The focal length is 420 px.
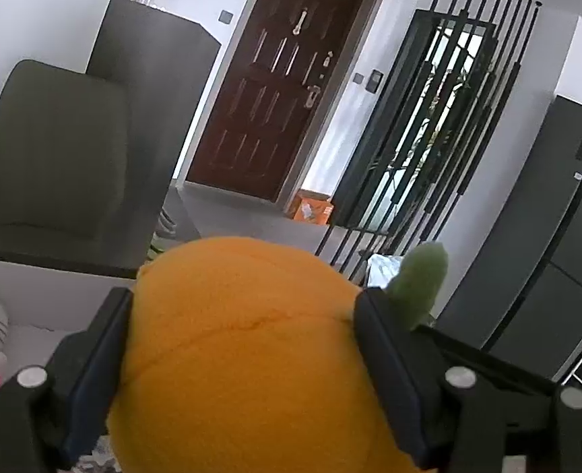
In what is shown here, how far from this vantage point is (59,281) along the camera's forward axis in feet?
1.363

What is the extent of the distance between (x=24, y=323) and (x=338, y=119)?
316.3cm

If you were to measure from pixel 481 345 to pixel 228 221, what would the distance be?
187.4cm

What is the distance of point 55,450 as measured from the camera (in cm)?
6.1

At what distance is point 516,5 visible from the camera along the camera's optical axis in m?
2.093

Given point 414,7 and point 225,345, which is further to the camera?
point 414,7

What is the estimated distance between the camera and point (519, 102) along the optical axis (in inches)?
89.50

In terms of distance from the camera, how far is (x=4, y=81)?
3.013 feet

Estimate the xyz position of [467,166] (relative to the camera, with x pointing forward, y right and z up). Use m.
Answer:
(2.537, 1.179, 0.436)

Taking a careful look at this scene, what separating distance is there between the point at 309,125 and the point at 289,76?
46.8cm

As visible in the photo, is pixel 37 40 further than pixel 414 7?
No

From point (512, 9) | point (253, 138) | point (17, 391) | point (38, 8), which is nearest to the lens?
point (17, 391)

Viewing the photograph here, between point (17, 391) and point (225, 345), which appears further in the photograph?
point (225, 345)

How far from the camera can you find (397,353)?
89 millimetres

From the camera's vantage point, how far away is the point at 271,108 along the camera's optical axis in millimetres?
3130

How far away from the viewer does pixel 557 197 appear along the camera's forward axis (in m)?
2.024

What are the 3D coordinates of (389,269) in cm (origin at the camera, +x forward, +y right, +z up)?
(250.4, 60.5, -20.7)

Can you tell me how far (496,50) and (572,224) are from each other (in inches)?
48.41

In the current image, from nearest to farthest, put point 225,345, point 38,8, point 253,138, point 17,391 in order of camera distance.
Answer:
point 17,391
point 225,345
point 38,8
point 253,138

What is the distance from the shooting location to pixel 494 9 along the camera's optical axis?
7.065 feet

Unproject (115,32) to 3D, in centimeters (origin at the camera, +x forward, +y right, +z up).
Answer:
(101.8, -50.5, 58.8)

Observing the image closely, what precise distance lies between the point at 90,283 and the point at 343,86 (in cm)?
306.0

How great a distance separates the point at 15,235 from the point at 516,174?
2557 millimetres
